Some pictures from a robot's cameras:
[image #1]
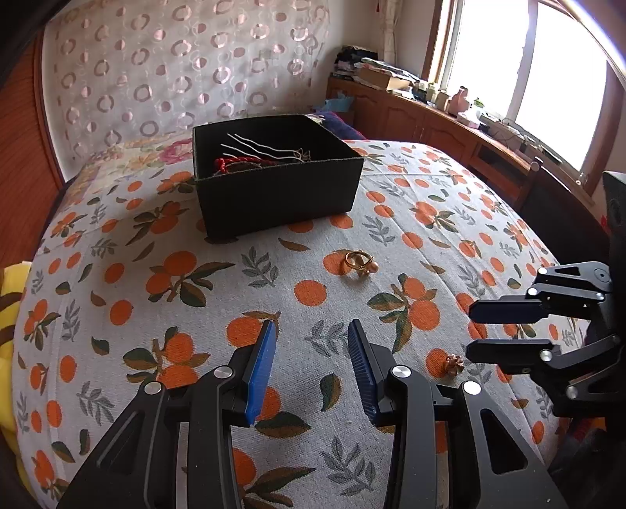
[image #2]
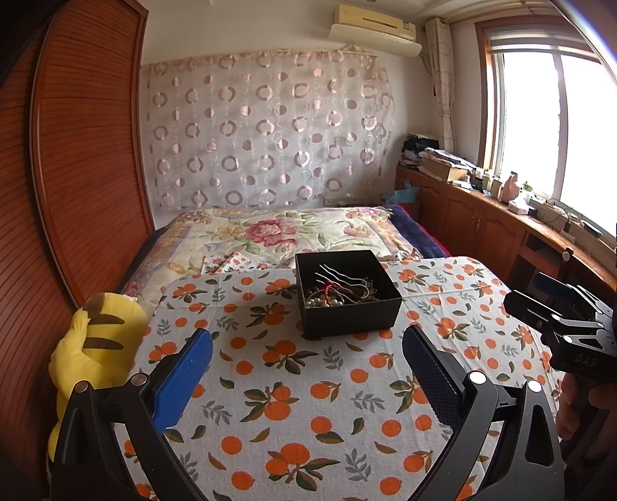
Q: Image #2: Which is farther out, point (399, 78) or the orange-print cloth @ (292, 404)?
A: point (399, 78)
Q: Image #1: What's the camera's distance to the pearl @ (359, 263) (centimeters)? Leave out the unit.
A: 17.7
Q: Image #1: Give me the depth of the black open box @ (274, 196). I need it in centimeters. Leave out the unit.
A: 16.6
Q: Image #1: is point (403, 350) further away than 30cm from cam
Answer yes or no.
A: No
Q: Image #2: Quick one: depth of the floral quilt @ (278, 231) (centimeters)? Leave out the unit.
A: 121.6
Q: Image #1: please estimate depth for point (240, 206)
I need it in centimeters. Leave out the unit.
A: 16.0
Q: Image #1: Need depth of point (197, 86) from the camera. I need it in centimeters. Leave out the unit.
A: 130.9
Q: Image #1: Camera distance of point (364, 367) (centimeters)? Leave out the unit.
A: 8.4
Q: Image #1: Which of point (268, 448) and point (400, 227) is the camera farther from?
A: point (400, 227)
